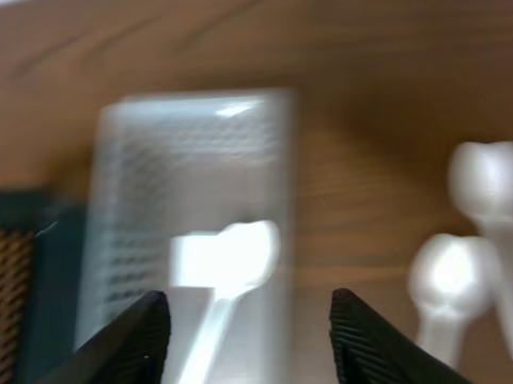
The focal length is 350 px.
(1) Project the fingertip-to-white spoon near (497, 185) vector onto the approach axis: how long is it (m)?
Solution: 0.185
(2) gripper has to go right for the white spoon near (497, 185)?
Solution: yes
